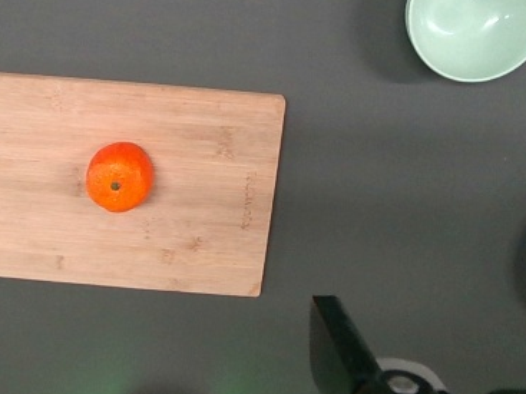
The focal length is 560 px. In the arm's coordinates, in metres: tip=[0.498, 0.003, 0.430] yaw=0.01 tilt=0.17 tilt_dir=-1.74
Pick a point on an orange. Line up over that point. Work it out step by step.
Orange: at (121, 174)
Spot straight below the gripper: (187, 79)
Offset right in the picture ≈ -0.065 m
Offset up in the picture ≈ -0.082 m
Picture right, in the arm's axes = (cos(yaw), sin(yaw)) = (cos(0.01), sin(0.01)) = (1.000, 0.010)
Picture up, in the arm's axes = (-sin(yaw), cos(yaw)) = (-0.010, 1.000)
Move = offset right × picture right + offset up × picture up = -0.065 × (1.000, 0.010) + (-0.082) × (-0.010, 1.000) = (-0.064, -0.083) m
Goal = tip + move = (0.498, 0.003) + (-0.064, -0.083) = (0.434, -0.080) m
Distance to move = √((-0.064)² + (-0.083)²) = 0.105 m
Lined up to begin with (within 0.02 m)? 0.105 ≥ 0.02, so no
